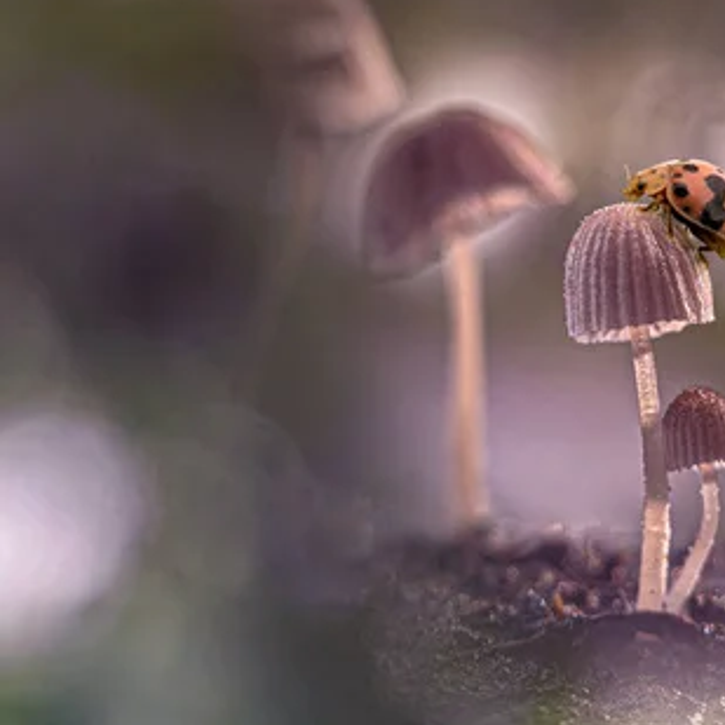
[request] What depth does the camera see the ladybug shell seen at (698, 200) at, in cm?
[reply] 7.9 cm
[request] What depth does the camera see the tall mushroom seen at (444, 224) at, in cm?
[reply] 10.2 cm
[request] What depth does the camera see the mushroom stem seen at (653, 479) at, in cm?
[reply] 8.3 cm
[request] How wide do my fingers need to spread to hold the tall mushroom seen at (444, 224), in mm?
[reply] 12 mm
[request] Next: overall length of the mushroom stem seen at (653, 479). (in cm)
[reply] 1.3 cm
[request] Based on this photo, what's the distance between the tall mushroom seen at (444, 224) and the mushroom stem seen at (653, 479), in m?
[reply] 0.025 m
